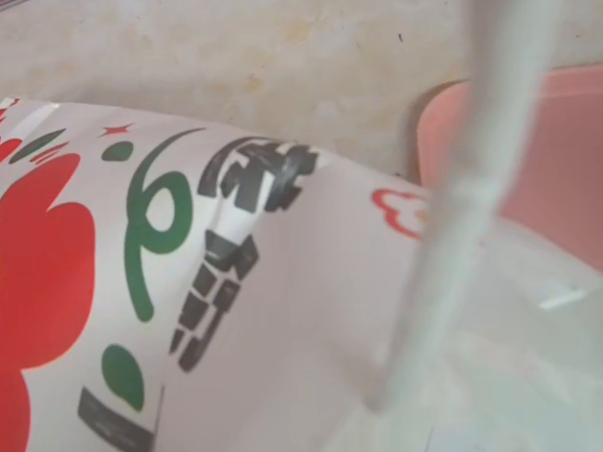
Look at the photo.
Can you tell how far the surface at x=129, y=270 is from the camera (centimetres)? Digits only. 11.7
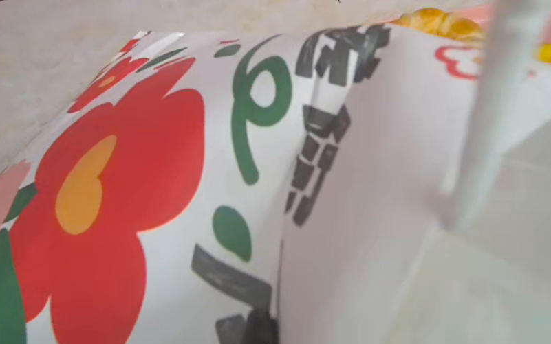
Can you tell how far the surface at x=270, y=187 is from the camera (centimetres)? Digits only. 11.1
